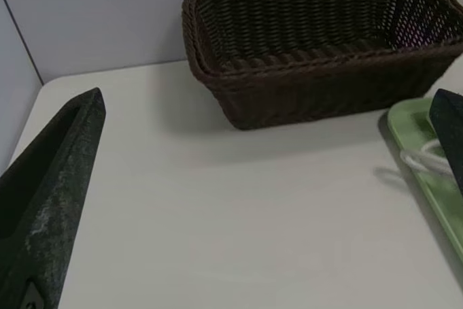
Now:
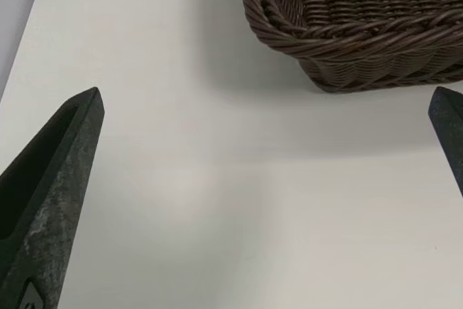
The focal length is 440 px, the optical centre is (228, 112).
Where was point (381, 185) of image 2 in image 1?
[274, 175]
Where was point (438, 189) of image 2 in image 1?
[307, 174]
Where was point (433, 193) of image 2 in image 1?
[304, 176]
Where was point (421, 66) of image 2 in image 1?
[293, 105]
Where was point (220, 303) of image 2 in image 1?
[175, 245]
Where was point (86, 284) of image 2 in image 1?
[81, 246]
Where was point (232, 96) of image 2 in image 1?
[181, 136]
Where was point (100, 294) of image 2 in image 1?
[92, 251]
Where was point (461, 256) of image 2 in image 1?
[320, 205]
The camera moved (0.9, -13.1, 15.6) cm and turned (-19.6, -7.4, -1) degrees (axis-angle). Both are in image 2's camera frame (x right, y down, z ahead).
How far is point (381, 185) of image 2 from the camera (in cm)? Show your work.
Match in image 1: (274, 175)
Lens distortion: small
Without the rotation = (274, 175) rotated by (19.6, 7.4, 1) degrees = (334, 24)
Disparity in y = 24 - 185 = -161 px
Pixels from centre = 24 - 112 = -88 px
Depth = (focal length * move down - pixels from centre * move ahead) / disparity = (440 * (-13.1) - (-88) * 15.6) / (-161) = (-5764 - (-1372.8)) / (-161) = -4391.2 / (-161) = 27.3 cm
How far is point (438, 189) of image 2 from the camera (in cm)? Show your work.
Match in image 1: (307, 174)
Lens distortion: small
Without the rotation = (307, 174) rotated by (19.6, 7.4, 1) degrees = (369, 23)
Disparity in y = 23 - 189 = -166 px
Pixels from centre = 23 - 112 = -89 px
Depth = (focal length * move down - pixels from centre * move ahead) / disparity = (440 * (-13.1) - (-89) * 15.6) / (-166) = (-5764 - (-1388.4)) / (-166) = -4375.6 / (-166) = 26.4 cm
